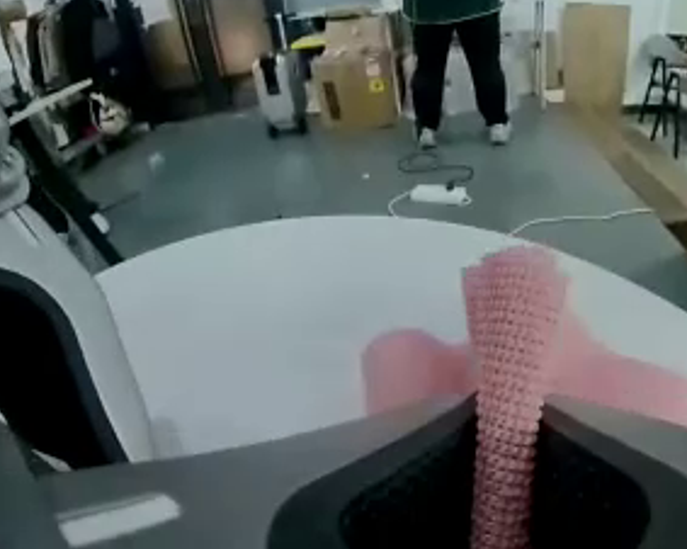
the cloth seen at (511, 382) depth estimate (feet)	0.3
the point at (464, 219) depth estimate (feet)	4.6
the point at (287, 83) depth estimate (feet)	7.5
